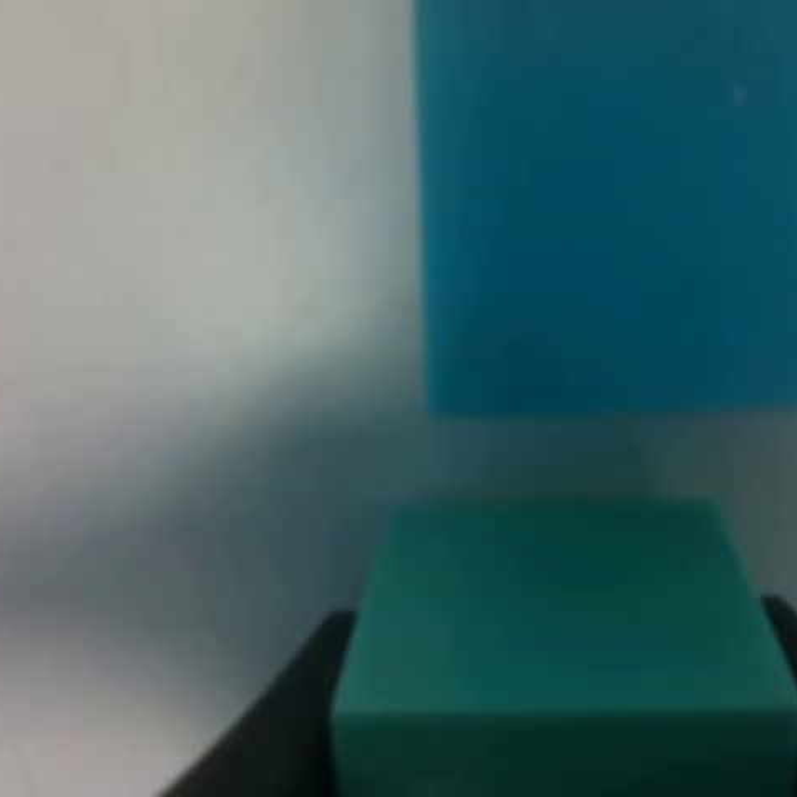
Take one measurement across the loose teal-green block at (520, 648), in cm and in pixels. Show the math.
True size ≈ 4.0 cm
Edges: (349, 648), (781, 648)
Size in pixels = 781 - 349 = 432 px
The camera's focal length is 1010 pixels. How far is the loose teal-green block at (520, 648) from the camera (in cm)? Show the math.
Distance from the camera = focal length * true size / size in pixels = 1010 * 4.0 / 432 = 9.4 cm
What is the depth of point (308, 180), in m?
0.115
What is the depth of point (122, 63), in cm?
11.2
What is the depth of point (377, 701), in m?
0.086
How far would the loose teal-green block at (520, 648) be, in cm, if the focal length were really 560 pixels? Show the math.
Distance from the camera = focal length * true size / size in pixels = 560 * 4.0 / 432 = 5.2 cm
